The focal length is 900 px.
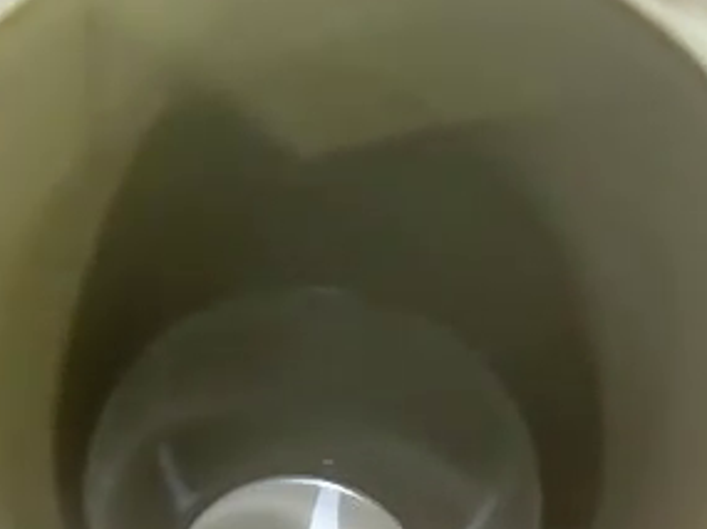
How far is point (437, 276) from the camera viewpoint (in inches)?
5.72

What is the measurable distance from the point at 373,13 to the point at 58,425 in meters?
0.075

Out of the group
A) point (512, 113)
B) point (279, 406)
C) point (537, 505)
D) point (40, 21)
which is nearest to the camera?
point (40, 21)

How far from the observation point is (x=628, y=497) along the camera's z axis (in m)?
0.109

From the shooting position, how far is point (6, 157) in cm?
10.2

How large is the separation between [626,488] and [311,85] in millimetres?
69

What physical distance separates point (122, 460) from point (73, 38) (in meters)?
0.079

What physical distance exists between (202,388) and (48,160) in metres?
0.062

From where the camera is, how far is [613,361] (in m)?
0.121

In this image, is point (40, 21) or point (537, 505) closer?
point (40, 21)

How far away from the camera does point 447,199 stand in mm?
133

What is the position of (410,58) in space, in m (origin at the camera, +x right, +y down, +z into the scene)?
(0.008, -0.028, 0.119)

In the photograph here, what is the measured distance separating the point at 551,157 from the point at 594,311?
0.023 m

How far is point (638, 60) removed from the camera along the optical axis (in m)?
0.101

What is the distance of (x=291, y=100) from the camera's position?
0.124m

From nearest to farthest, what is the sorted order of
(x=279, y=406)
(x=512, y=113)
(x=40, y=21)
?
1. (x=40, y=21)
2. (x=512, y=113)
3. (x=279, y=406)

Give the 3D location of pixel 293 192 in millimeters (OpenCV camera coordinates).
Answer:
(-9, -11, 136)

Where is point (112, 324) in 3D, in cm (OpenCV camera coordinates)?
(-3.7, 0.9, 13.6)

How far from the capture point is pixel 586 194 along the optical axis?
117 mm

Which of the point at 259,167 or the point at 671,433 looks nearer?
the point at 671,433

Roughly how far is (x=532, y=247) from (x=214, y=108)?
50 mm

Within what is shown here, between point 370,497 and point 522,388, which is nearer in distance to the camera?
point 522,388

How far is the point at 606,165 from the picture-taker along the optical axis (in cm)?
11.2
